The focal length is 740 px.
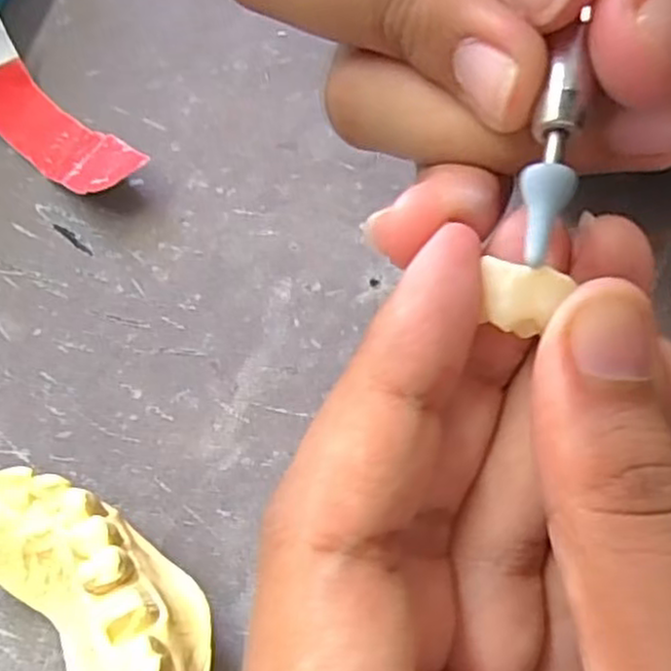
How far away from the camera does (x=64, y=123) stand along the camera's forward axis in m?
0.232

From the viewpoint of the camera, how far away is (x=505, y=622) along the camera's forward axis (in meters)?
0.099

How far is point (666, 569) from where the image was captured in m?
0.077

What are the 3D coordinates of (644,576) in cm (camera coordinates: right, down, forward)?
(3.2, 2.5, 7.7)

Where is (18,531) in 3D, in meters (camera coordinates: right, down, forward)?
(-0.067, 0.042, 0.152)

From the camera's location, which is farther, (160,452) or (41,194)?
(41,194)

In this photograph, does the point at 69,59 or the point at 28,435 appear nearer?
the point at 28,435

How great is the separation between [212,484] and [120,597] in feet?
0.135

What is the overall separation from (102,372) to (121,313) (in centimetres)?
1.8

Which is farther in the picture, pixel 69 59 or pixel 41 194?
pixel 69 59

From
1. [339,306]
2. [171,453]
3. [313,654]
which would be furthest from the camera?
[339,306]

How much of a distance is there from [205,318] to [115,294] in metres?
0.026

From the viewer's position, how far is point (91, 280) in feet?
0.668

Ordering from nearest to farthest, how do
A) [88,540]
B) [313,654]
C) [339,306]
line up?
[313,654] < [88,540] < [339,306]

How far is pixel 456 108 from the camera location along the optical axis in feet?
0.345

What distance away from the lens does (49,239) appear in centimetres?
21.0

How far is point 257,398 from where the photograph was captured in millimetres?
186

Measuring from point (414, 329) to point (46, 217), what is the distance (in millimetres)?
162

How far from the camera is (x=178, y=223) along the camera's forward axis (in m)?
0.214

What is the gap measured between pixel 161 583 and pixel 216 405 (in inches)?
2.01

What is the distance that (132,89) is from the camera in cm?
24.2

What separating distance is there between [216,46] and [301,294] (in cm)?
10.5

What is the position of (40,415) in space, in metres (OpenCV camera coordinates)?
(-0.075, 0.020, 0.183)
